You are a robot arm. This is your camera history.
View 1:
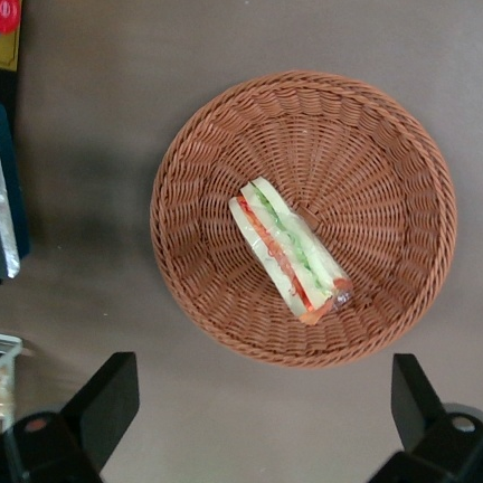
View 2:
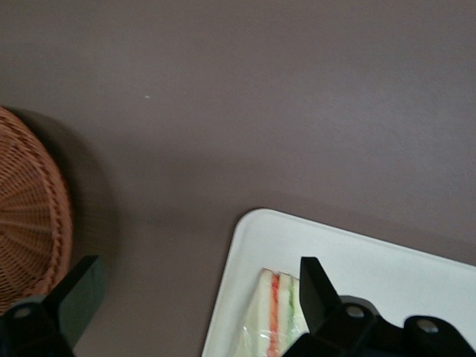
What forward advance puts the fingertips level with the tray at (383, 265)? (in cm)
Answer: Along the gripper's pointing direction, the tray at (383, 265) lies ahead of the fingertips by 18.5 centimeters.
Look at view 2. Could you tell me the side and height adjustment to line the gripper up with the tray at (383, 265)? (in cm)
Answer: The end effector points straight at the tray at (383, 265) after shifting 18.1 centimeters right and 10.2 centimeters down.
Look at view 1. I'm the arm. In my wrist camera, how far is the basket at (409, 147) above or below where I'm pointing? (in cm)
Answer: On the wrist cam picture, the basket at (409, 147) is away from where the fingers aim, vertically, by 7.8 centimeters up.
